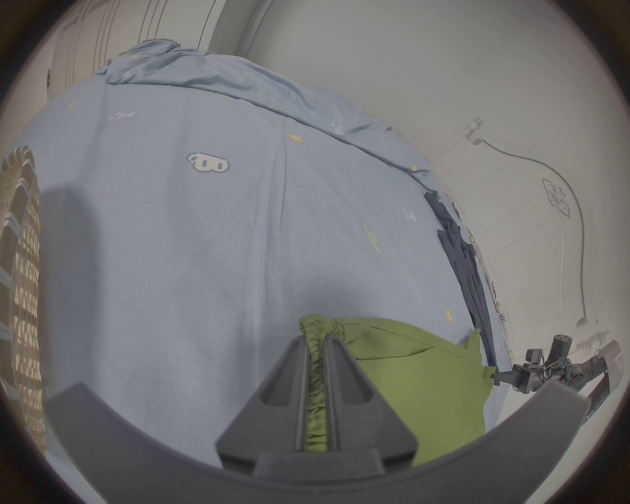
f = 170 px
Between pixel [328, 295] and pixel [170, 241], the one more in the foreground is pixel [170, 241].
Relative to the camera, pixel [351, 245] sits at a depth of 213 mm.
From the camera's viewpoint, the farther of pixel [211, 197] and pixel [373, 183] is pixel [373, 183].
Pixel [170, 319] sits 90 mm from the camera.
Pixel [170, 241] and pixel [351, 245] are 191 mm apart.
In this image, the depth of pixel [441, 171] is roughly 931 mm.
